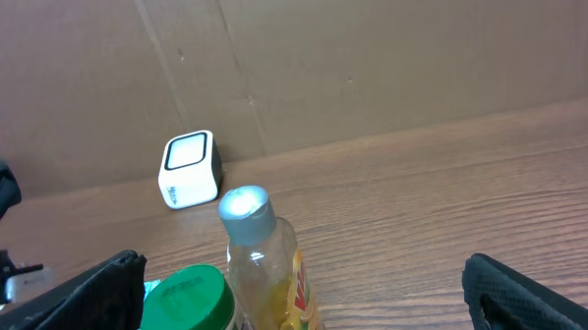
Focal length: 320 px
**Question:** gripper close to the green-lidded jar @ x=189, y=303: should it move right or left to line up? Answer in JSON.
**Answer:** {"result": "left"}

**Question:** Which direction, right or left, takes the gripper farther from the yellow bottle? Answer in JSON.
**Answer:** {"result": "right"}

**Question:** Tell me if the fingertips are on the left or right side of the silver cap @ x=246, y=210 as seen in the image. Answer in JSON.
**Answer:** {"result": "right"}

